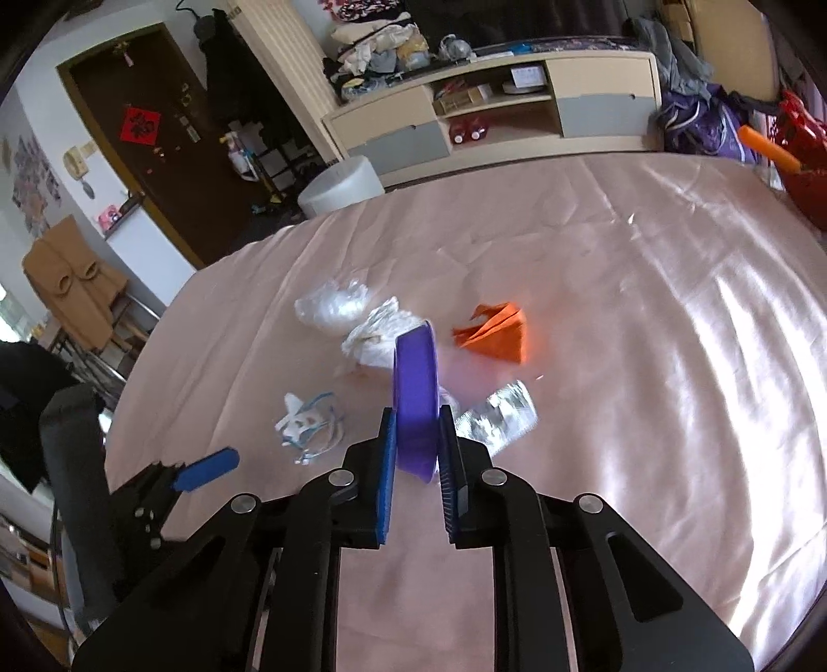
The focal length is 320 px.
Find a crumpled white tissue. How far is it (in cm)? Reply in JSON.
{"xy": [377, 339], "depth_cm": 19.8}
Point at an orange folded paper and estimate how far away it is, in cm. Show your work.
Location: (495, 333)
Opposite edges: (453, 333), (526, 333)
Apparent size = 526 − 453 = 73 px
Actual size ≈ 4.1 cm
Distance from the camera = focal length × actual size / apparent size = 320 × 4.1 / 73 = 18.0 cm
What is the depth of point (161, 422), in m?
0.298
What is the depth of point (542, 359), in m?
0.175
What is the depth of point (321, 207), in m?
1.052
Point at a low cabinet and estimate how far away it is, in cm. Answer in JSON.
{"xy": [491, 119], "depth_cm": 121.2}
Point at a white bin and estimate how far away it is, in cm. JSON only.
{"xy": [340, 186], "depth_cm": 102.5}
